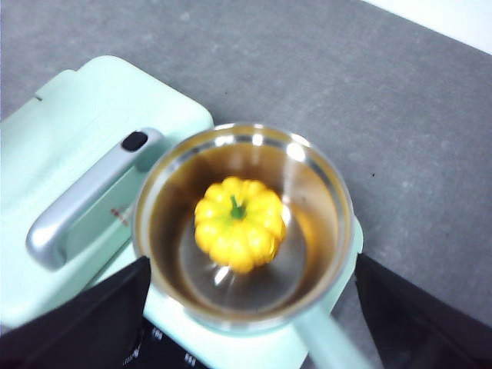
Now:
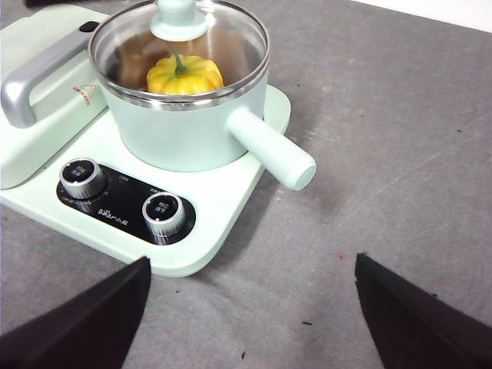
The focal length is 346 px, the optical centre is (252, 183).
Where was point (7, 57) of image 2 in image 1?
[42, 143]
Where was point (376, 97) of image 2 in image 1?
[468, 207]
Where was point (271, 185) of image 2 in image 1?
hidden
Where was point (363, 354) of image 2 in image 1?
out of view
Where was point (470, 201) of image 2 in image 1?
out of view
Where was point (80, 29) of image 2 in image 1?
[122, 144]
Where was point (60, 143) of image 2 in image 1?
[92, 274]
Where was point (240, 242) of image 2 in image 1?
out of view
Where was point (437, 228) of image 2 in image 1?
out of view
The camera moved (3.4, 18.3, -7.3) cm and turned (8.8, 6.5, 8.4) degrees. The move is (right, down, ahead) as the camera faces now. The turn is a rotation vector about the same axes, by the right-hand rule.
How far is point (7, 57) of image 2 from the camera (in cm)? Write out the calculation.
Match in image 1: (42, 143)
Lens distortion: small
Corrected for the turn = (42, 143) rotated by (-8.8, -6.5, -8.4) degrees = (-16, 232)
Disparity in y = 232 − 57 = 175 px
Pixels from centre = 232 − 183 = 49 px
Depth = (focal length × move down − pixels from centre × move ahead) ÷ disparity = (346 × 18.3 − 49 × (-7.3)) ÷ 175 = (6331.8 − (-357.7)) ÷ 175 = 6689.5 ÷ 175 = 38.2 cm
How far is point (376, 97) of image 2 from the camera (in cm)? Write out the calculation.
Match in image 1: (468, 207)
Lens distortion: small
Corrected for the turn = (468, 207) rotated by (-8.8, -6.5, -8.4) degrees = (425, 230)
Disparity in y = 230 − 97 = 133 px
Pixels from centre = 230 − 183 = 47 px
Depth = (focal length × move down − pixels from centre × move ahead) ÷ disparity = (346 × 18.3 − 47 × (-7.3)) ÷ 133 = (6331.8 − (-343.1)) ÷ 133 = 6674.9 ÷ 133 = 50.2 cm
